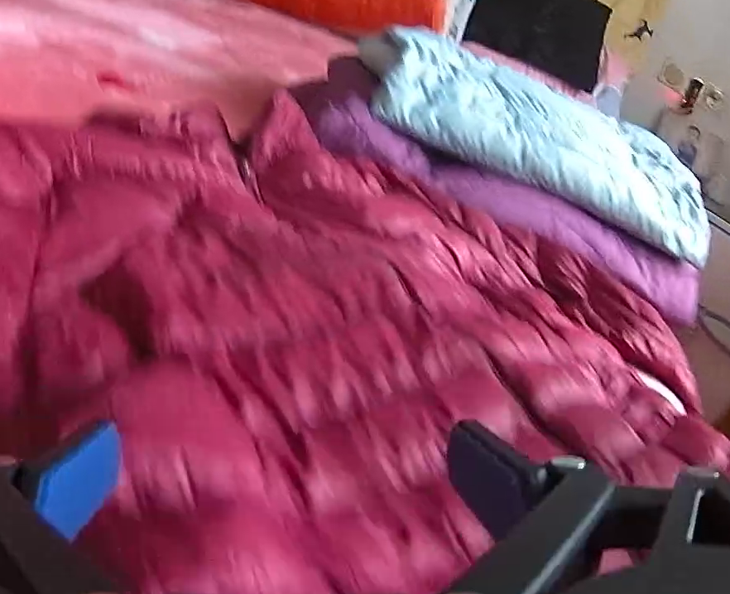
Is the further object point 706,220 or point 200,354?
point 706,220

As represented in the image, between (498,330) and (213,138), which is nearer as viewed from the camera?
(498,330)

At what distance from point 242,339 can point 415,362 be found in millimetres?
97

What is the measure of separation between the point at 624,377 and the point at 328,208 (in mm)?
251

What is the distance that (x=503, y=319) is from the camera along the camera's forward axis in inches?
16.19

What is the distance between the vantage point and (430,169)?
1.890 feet

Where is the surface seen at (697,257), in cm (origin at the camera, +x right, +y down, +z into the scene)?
(38.6, -4.3, 63.7)

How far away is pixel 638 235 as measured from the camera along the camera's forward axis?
622 mm

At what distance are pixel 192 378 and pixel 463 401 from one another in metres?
0.141

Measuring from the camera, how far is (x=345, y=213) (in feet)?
1.499

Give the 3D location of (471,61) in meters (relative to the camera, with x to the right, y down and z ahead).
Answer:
(0.123, -0.259, 0.646)

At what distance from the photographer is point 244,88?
730 millimetres

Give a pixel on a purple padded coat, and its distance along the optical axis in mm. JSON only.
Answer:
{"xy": [539, 201], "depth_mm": 593}

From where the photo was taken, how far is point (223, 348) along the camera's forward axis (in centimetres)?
26.5

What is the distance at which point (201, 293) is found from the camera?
0.290 meters

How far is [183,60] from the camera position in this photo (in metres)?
0.747

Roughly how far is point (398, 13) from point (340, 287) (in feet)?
3.701

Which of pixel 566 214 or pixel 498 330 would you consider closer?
pixel 498 330
